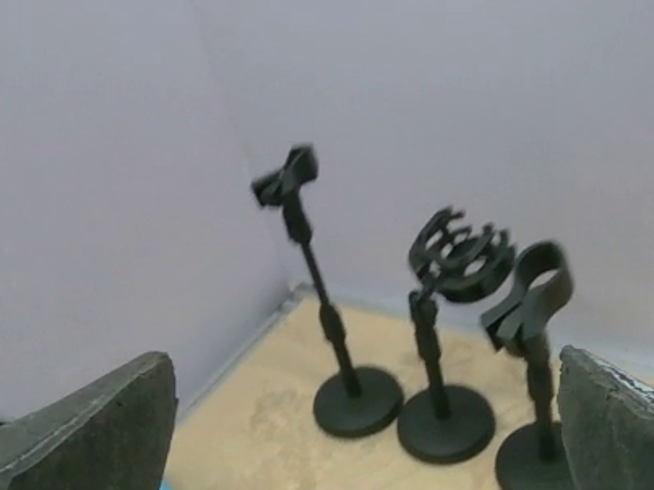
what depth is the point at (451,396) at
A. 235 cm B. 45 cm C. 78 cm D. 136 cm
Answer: C
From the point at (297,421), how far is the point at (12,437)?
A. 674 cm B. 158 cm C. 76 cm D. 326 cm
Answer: C
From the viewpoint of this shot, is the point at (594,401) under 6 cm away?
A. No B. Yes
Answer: A
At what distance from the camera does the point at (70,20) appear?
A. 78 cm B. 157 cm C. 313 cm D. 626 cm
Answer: A
